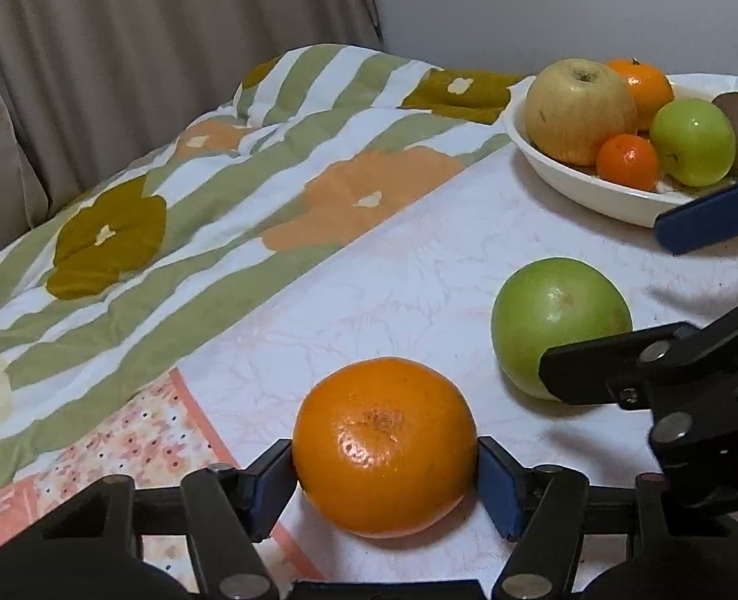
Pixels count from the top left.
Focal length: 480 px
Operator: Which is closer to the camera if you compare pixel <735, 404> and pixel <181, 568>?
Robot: pixel <735, 404>
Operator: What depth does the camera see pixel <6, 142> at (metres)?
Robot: 0.740
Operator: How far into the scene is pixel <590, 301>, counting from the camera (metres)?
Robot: 0.148
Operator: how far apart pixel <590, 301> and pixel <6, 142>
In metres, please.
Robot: 1.069
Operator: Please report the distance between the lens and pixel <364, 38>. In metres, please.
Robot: 1.303
